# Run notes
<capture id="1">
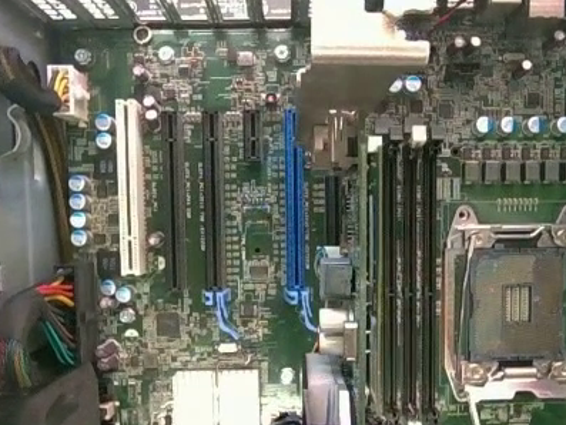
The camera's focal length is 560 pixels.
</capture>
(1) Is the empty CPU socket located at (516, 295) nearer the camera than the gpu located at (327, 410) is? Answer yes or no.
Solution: no
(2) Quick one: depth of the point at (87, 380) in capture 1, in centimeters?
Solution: Looks like 25.6 centimetres.
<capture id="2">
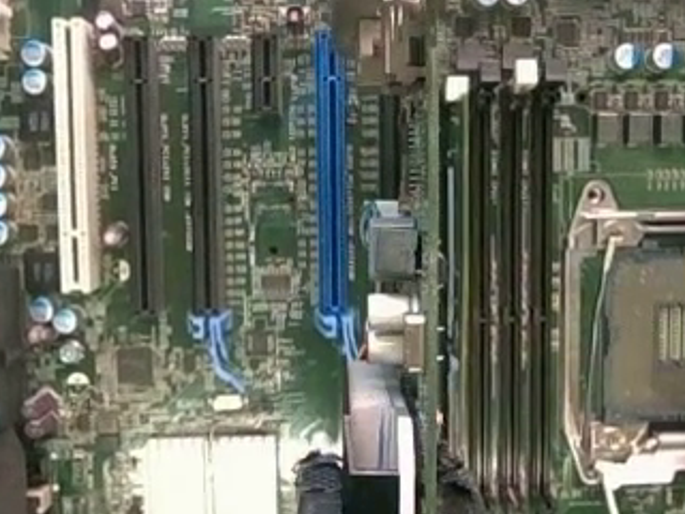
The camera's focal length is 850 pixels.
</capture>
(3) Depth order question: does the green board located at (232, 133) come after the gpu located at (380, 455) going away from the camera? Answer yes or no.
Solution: yes
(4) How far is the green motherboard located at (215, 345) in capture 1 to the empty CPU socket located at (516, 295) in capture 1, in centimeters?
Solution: Straight line: 15.9 centimetres.
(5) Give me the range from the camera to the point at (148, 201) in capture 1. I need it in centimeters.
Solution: Depth: 29.0 centimetres.
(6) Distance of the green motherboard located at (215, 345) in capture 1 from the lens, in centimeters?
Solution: Roughly 28.8 centimetres from the viewpoint.
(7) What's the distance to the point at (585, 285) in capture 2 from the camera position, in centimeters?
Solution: Its depth is about 28.2 centimetres.
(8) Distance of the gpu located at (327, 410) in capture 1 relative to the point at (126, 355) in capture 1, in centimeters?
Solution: approx 18.3 centimetres
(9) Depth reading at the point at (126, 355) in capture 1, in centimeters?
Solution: 28.9 centimetres.
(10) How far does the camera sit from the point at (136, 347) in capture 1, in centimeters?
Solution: Its depth is about 28.9 centimetres.
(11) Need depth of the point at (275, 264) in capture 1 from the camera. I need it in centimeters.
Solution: Looks like 28.9 centimetres.
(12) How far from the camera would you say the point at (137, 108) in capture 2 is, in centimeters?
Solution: About 26.8 centimetres from the camera.
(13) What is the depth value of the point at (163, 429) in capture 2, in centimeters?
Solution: Depth: 28.4 centimetres.
